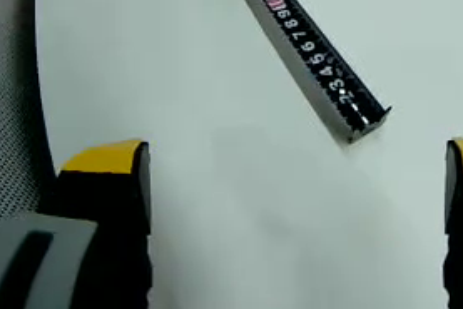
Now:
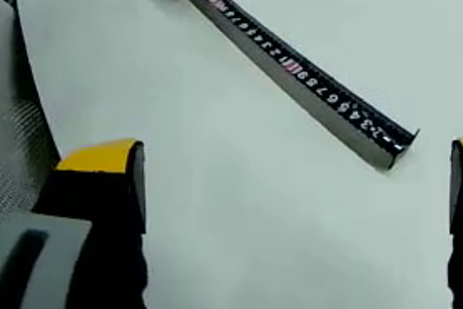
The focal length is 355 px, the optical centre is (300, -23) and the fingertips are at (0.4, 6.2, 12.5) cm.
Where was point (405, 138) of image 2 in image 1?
[375, 112]
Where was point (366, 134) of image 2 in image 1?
[332, 97]
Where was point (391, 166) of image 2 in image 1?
[352, 141]
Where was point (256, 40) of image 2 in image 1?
out of view
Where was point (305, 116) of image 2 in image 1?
[276, 60]
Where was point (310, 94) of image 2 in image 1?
[284, 37]
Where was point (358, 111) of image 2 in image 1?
[332, 66]
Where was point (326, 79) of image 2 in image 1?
[308, 22]
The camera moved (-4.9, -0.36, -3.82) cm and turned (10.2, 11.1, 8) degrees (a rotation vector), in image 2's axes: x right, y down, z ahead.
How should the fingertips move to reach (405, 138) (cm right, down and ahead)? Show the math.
In image 1: (375, 112)
Lens distortion: too large to triangulate
Estimated depth: about 20.4 cm
Right of the camera: about 6.7 cm
Down from the camera: about 10.3 cm
Offset = (right, down, depth) - fingertips = (6.7, 10.3, 20.4) - (0.4, 6.2, 12.5) = (6.3, 4.1, 7.9) cm
Between the fingers? no
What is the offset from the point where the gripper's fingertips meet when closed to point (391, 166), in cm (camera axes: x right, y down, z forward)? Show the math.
In image 1: (352, 141)
Lens distortion: too large to triangulate
Estimated depth: about 19.9 cm
Right of the camera: about 5.8 cm
Down from the camera: about 12.1 cm
Offset = (right, down, depth) - fingertips = (5.8, 12.1, 19.9) - (0.4, 6.2, 12.5) = (5.4, 5.9, 7.4) cm
Between the fingers? no
